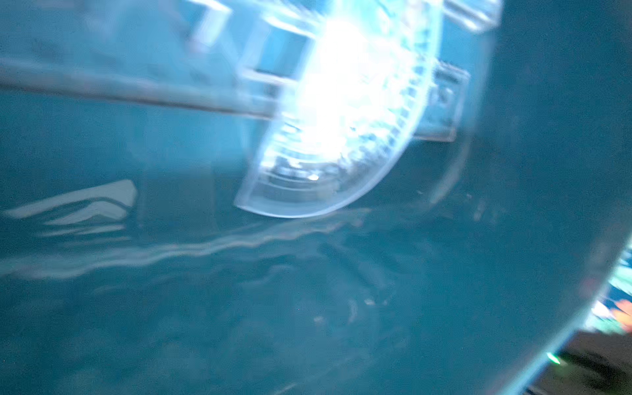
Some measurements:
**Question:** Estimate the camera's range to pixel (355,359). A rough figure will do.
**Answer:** About 7 cm

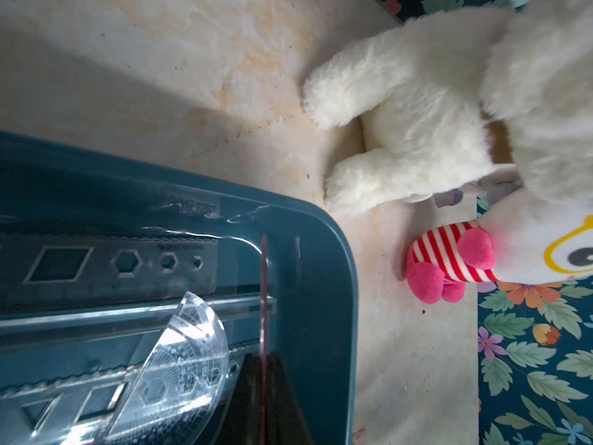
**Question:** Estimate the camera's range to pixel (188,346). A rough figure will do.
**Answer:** About 14 cm

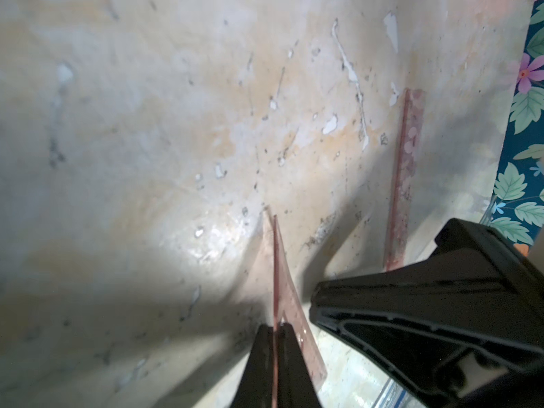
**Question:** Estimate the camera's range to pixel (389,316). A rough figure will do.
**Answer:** About 9 cm

